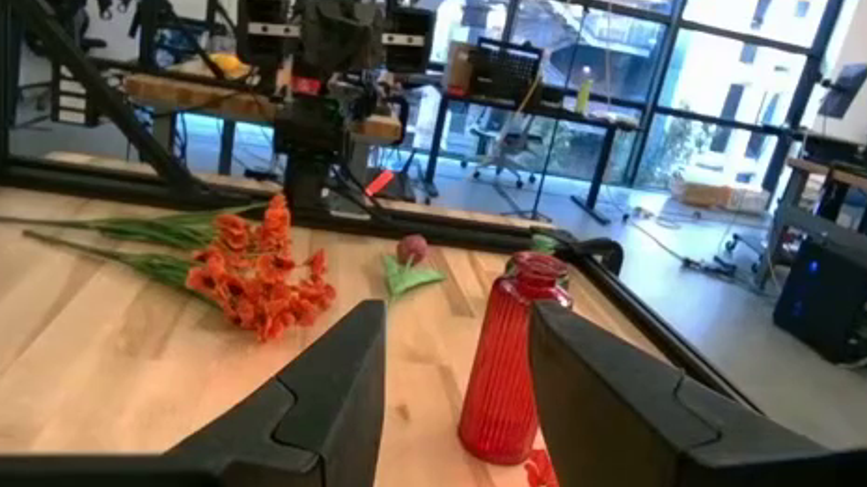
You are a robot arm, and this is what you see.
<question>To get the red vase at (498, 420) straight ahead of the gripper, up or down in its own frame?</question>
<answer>down</answer>
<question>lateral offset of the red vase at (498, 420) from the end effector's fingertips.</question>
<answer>1.7 in right</answer>
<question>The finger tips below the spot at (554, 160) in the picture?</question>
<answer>yes</answer>
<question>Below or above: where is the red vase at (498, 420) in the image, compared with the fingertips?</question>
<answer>below</answer>
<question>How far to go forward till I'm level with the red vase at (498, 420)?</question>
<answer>approximately 8.5 in</answer>
